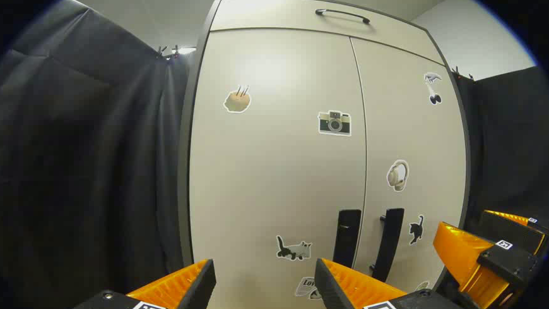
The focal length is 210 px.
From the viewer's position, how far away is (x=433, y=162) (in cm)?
28.8

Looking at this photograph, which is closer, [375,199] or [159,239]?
[375,199]

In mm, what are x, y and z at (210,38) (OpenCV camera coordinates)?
(-109, -239, 291)

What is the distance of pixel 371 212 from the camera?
0.884 feet

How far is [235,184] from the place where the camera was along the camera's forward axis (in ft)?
0.865

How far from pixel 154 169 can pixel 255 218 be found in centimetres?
79.7

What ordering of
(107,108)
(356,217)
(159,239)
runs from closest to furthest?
1. (356,217)
2. (107,108)
3. (159,239)

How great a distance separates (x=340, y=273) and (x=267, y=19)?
43.1cm

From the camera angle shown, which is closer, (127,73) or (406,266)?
(406,266)

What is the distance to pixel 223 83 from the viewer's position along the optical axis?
0.918ft

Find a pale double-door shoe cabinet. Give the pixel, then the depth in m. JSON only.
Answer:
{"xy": [272, 196], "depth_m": 0.265}

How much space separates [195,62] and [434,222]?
0.532m

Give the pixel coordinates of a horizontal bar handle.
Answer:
[342, 14]

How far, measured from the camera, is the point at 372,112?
0.289 meters

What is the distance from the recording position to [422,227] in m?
0.272

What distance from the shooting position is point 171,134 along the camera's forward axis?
886 mm

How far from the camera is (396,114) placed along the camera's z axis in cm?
29.3

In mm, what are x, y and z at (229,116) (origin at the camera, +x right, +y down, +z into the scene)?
(-62, -61, 274)

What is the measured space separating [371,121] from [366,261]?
254 millimetres
